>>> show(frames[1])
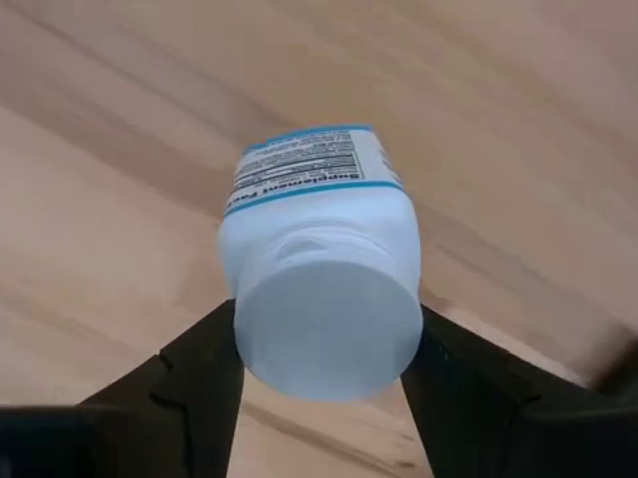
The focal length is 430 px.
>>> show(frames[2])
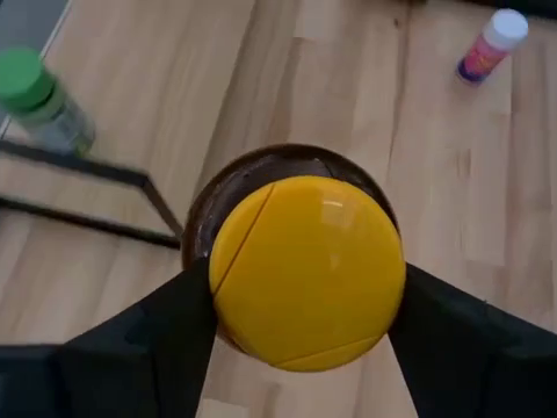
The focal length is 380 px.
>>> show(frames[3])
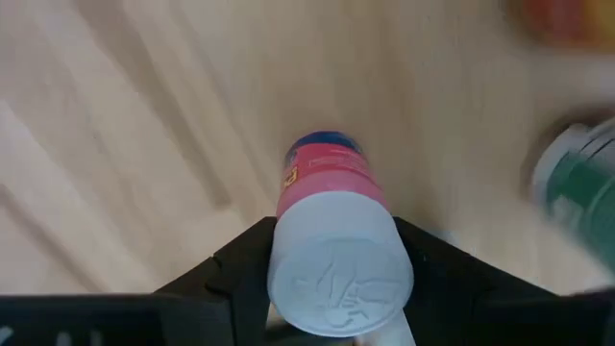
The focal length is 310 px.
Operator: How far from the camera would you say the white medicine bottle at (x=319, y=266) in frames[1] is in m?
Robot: Maybe 0.083 meters.
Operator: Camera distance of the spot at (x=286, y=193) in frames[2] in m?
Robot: It's about 0.085 meters away.
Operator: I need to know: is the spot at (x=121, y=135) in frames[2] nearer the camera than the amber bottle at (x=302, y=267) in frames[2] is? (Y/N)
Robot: N
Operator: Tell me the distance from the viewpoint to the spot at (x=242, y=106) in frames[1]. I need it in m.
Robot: Roughly 0.231 meters from the viewpoint.
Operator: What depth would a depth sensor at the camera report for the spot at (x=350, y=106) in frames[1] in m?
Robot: About 0.191 meters from the camera.
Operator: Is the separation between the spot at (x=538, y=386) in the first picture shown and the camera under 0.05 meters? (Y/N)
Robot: N
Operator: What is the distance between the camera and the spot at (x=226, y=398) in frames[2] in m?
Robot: It's 0.333 meters away.
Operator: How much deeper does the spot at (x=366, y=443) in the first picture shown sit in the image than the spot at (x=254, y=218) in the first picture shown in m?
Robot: 0.216 meters farther.
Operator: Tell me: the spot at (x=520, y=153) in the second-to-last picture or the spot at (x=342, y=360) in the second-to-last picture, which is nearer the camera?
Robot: the spot at (x=342, y=360) in the second-to-last picture
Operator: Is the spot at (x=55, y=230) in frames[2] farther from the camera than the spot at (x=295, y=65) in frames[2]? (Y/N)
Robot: N
